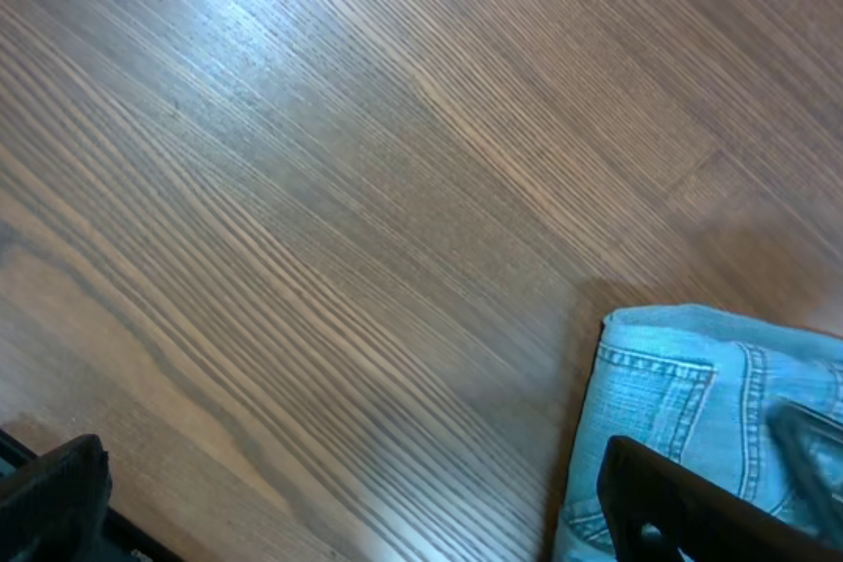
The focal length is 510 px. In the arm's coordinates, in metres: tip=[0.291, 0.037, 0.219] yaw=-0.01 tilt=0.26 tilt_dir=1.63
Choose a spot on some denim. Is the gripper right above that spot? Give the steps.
Denim: pixel (698, 366)
Spot straight below the gripper: (363, 264)
Gap right in the image ≈ 0.192 m
Gap up in the image ≈ -0.047 m
Image right, in the arm's axes = (cos(yaw), sin(yaw)) = (cos(-0.01), sin(-0.01)) = (1.000, -0.010)
Image up, in the arm's axes = (-sin(yaw), cos(yaw)) = (0.010, 1.000)
Move = gap right · image right + gap up · image up = 0.192 · (1.000, -0.010) + (-0.047) · (0.010, 1.000) = (0.192, -0.049) m
Target = tip + move = (0.291, 0.037) + (0.192, -0.049) = (0.483, -0.012) m
Length of the move = √(0.192² + (-0.049)²) = 0.198 m
Lined up (within 0.02 m)? 0.198 ≥ 0.02, so no
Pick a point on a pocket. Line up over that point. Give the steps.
Pocket: pixel (647, 389)
Spot straight below the gripper: (363, 264)
Gap right in the image ≈ 0.168 m
Gap up in the image ≈ -0.064 m
Image right, in the arm's axes = (cos(yaw), sin(yaw)) = (cos(-0.01), sin(-0.01)) = (1.000, -0.010)
Image up, in the arm's axes = (-sin(yaw), cos(yaw)) = (0.010, 1.000)
Move = gap right · image right + gap up · image up = 0.168 · (1.000, -0.010) + (-0.064) · (0.010, 1.000) = (0.167, -0.066) m
Target = tip + move = (0.291, 0.037) + (0.167, -0.066) = (0.458, -0.029) m
Length of the move = √(0.167² + (-0.066)²) = 0.180 m
Lined up already (within 0.02 m)? 0.180 ≥ 0.02, so no
